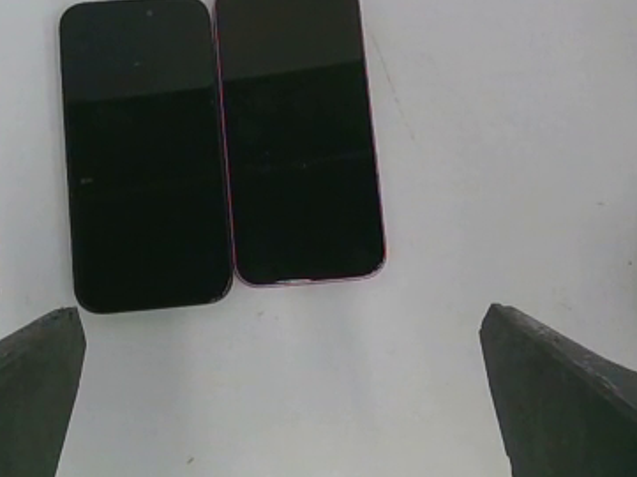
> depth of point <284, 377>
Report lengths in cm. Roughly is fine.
About 32 centimetres
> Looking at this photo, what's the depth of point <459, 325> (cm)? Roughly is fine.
About 33 centimetres
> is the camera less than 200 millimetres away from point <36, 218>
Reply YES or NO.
NO
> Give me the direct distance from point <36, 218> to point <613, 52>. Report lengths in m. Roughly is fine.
About 0.30 metres
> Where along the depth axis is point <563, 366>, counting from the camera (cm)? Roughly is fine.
About 11 centimetres
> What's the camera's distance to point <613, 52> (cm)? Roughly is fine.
About 37 centimetres
